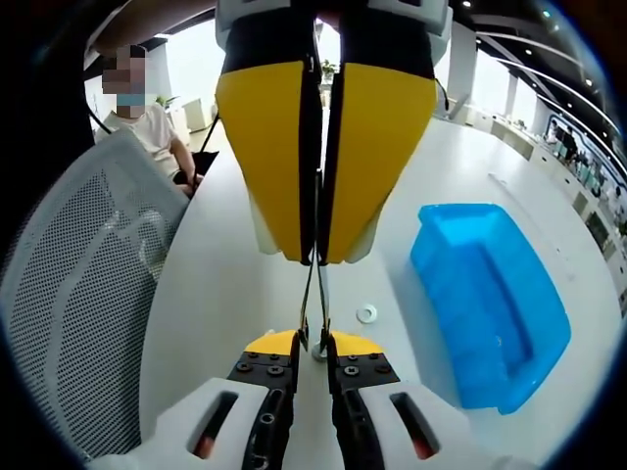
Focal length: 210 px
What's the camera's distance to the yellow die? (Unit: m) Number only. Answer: not in this picture
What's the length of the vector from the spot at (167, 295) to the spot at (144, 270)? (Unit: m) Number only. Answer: 0.06
